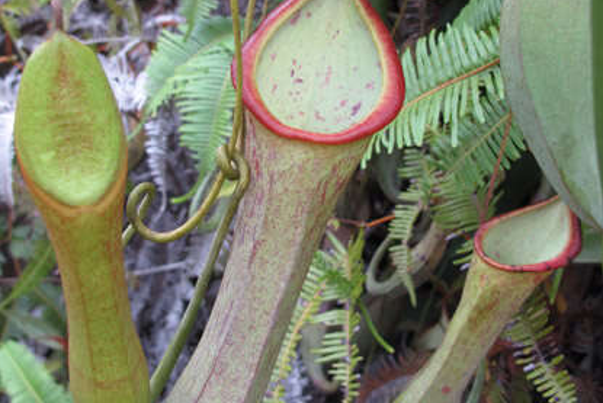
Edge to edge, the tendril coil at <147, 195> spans 2.1 centimeters.
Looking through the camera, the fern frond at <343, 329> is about 51.8 centimeters away.
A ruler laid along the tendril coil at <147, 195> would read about 4.6 centimeters.
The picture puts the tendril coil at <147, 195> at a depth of 31.9 centimeters.
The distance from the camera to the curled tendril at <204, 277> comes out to 31.7 centimeters.
